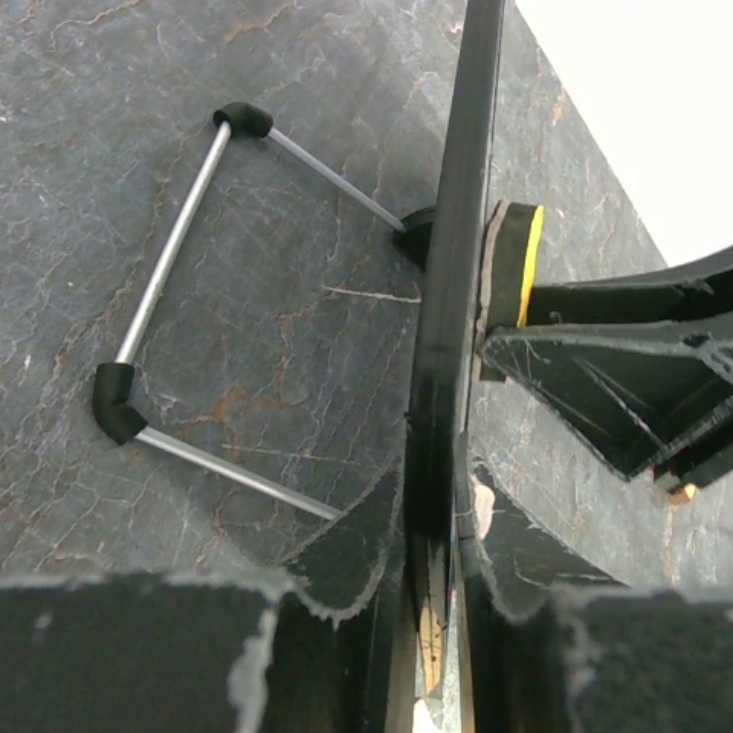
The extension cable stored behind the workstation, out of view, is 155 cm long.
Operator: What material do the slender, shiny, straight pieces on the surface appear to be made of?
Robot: Metal
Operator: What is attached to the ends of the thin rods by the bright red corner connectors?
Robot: The corner connectors are black, joining other rods.
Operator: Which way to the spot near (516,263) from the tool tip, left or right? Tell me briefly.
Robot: I'd say right.
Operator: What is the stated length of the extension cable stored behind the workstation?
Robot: 155 cm
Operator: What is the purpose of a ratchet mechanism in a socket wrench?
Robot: It allows the fastener to be turned in one direction while the handle swings back freely in the other.
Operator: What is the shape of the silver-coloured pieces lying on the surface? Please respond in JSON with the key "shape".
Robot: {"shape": "long, thin, straight rods"}
